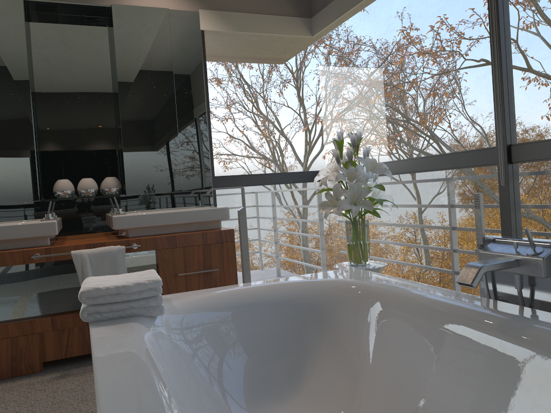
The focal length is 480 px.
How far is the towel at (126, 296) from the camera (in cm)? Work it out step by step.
Endpoints: (78, 298), (162, 290)
Real size ≈ 34.0 cm
Apparent size = √((162 − 78)² + (298 − 290)²) = 84 px
Depth = focal length × real size ÷ apparent size = 480 × 34.0 ÷ 84 = 194.3 cm
